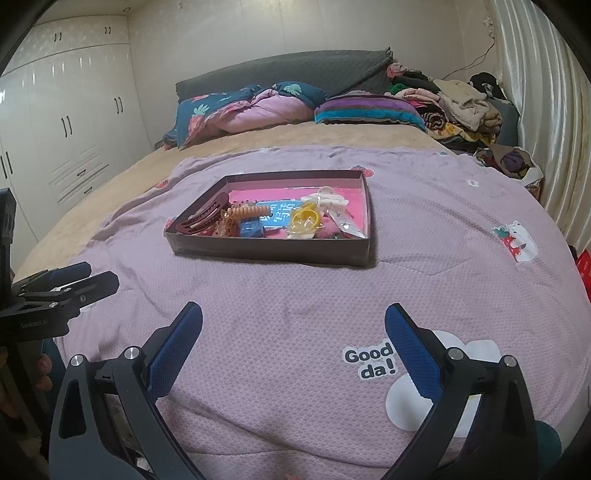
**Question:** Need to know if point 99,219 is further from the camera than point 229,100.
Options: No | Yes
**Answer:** No

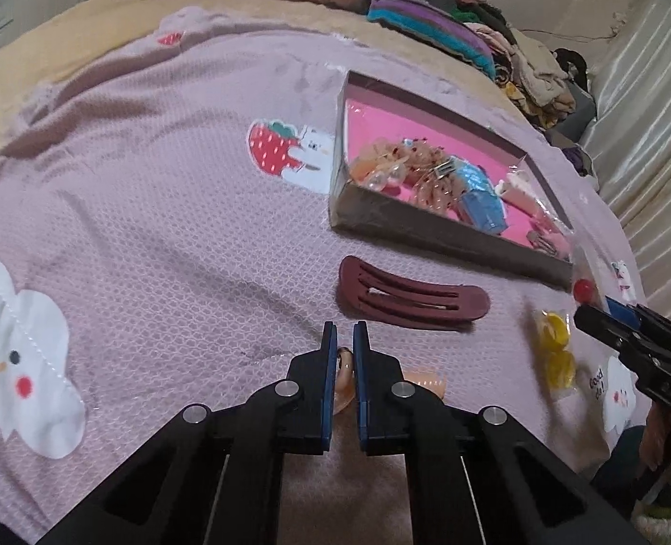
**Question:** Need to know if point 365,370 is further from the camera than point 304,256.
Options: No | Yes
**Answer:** No

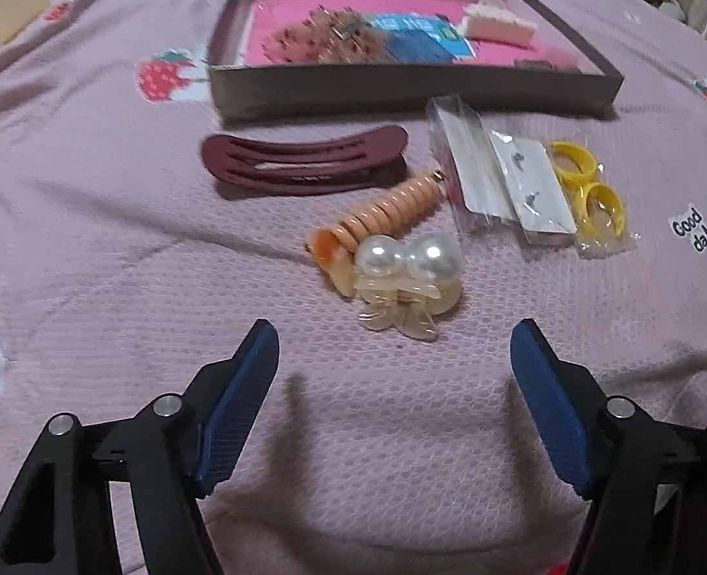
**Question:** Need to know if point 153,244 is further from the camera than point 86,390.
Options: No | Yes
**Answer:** Yes

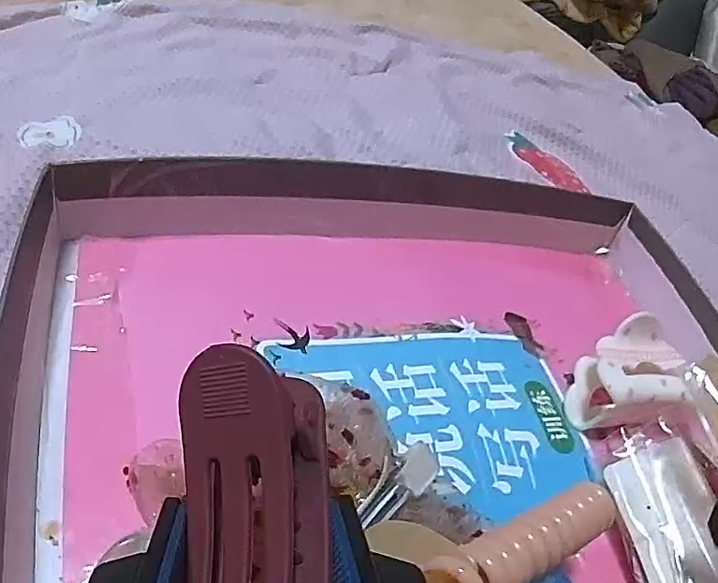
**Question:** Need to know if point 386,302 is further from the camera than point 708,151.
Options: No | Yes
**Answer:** No

